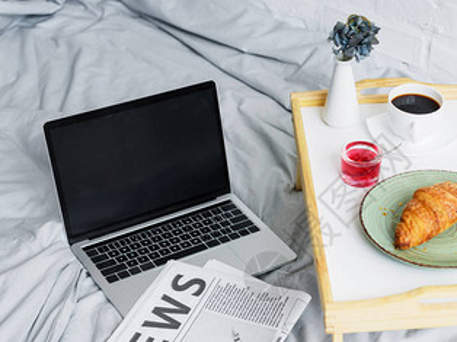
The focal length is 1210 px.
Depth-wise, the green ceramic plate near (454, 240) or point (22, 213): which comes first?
the green ceramic plate near (454, 240)
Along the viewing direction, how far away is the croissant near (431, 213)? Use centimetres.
about 173.6 cm
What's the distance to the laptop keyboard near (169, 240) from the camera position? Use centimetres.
about 205.7 cm
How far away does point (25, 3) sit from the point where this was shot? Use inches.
about 100.9 in
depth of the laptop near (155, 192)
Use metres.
about 2.072 m
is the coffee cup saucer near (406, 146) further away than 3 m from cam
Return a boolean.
false
